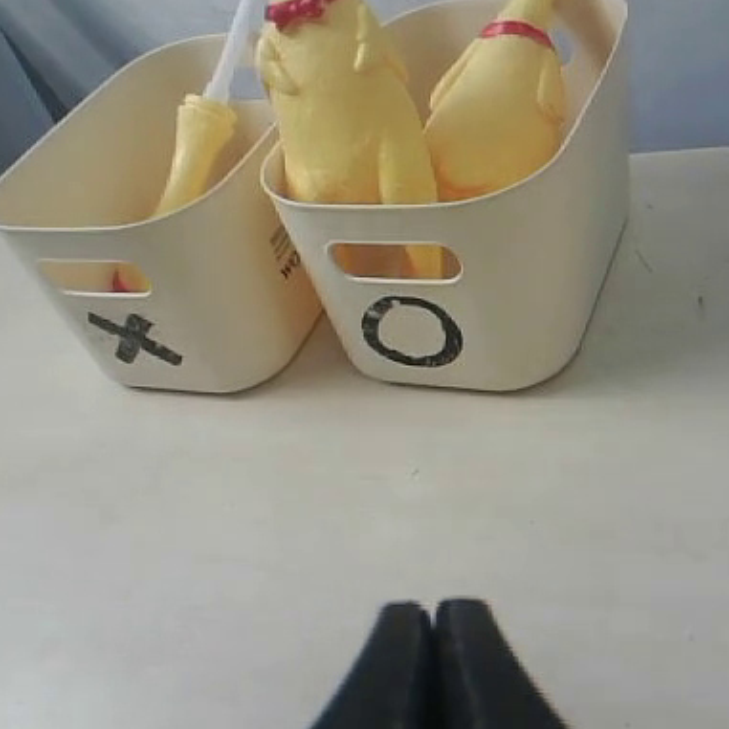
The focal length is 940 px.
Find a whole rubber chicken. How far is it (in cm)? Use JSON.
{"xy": [494, 131], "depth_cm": 55.1}
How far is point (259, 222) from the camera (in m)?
0.565
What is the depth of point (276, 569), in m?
0.508
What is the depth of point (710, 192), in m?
0.655
